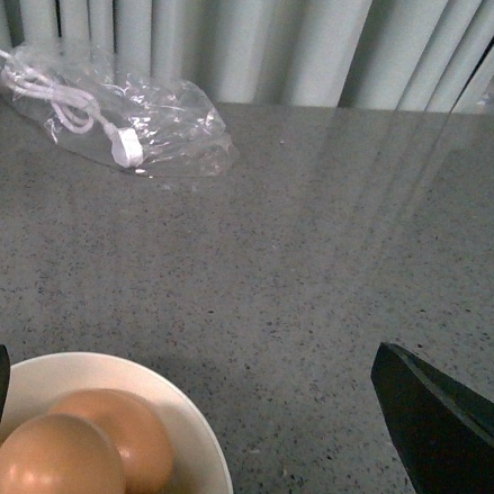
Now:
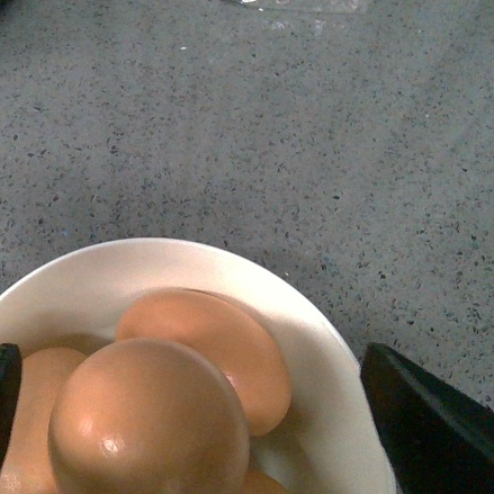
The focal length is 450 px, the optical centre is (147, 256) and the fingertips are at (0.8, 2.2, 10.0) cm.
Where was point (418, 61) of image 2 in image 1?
[264, 207]
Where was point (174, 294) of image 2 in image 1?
[87, 392]
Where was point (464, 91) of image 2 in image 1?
[297, 227]
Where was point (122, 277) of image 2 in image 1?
[47, 384]
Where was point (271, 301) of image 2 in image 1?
[156, 392]
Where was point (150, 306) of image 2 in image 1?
[67, 402]
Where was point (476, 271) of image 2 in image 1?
[314, 356]
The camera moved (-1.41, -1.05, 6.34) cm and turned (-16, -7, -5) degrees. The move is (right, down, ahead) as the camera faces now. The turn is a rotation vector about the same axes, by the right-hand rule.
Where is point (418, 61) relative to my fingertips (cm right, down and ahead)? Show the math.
In image 1: (264, 207)
Lens distortion: small
Corrected for the turn = (264, 207) rotated by (16, 7, 5) degrees = (346, 82)
Parallax in x = 346 - 418 = -72 px
Pixels from centre = 346 - 147 = 199 px
Depth = (focal length × move right - pixels from centre × move ahead) / parallax = (450 × (-1.41) - 199 × 6.34) / (-72) = (-634.5 - 1261.66) / (-72) = -1896.16 / (-72) = 26.3 cm
Right of the camera ≈ 16.1 cm
Down from the camera ≈ -11.5 cm
From the fingertips = (right, down, depth) - fingertips = (16.1, -11.5, 26.3) - (0.8, 2.2, 10.0) = (15.3, -13.7, 16.3) cm
Between the fingers? no
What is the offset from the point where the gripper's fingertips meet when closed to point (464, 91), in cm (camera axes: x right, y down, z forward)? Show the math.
In image 1: (297, 227)
Lens distortion: small
Corrected for the turn = (297, 227) rotated by (16, 7, 5) degrees = (380, 108)
Parallax in x = 380 - 464 = -84 px
Pixels from centre = 380 - 147 = 233 px
Depth = (focal length × move right - pixels from centre × move ahead) / parallax = (450 × (-1.41) - 233 × 6.34) / (-84) = (-634.5 - 1477.22) / (-84) = -2111.72 / (-84) = 25.1 cm
Right of the camera ≈ 17.9 cm
Down from the camera ≈ -9.3 cm
From the fingertips = (right, down, depth) - fingertips = (17.9, -9.3, 25.1) - (0.8, 2.2, 10.0) = (17.1, -11.5, 15.1) cm
Between the fingers? no
